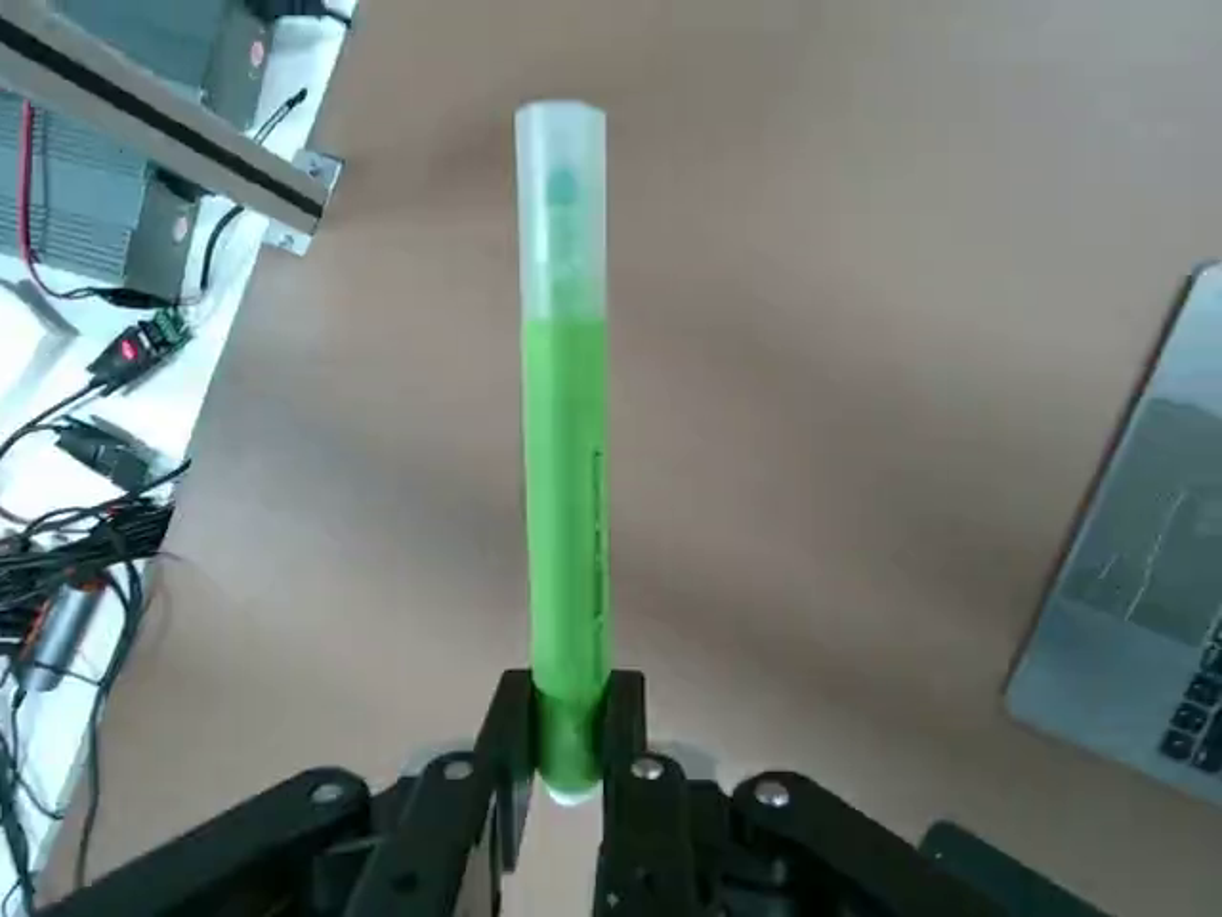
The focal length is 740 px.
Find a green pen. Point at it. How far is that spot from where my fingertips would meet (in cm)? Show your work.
Where the fingertips would meet: at (575, 709), depth ≈ 15.6 cm
Green pen: at (568, 459), depth ≈ 13.0 cm
Forward = object depth − fingertip depth = 13.0 − 15.6 = -2.6 cm
Right of the fingertips ≈ 0.0 cm
Down from the fingertips ≈ -5.2 cm
Straight-line distance = √(forward² + right² + down²) = √((-2.6)² + 0.0² + (-5.2)²) = 5.8 cm
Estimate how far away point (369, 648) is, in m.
0.562
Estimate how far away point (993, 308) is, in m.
0.475
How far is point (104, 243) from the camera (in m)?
0.562
